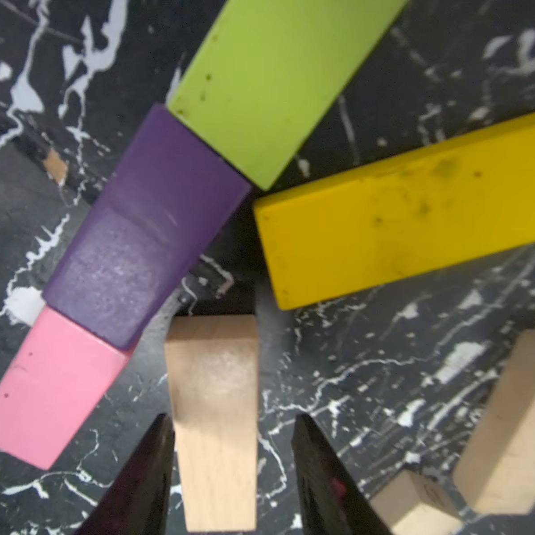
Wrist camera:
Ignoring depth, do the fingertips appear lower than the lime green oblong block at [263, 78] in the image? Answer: yes
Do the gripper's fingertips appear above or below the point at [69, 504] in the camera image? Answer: above
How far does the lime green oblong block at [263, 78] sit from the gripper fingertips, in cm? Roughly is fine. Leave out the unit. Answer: 9
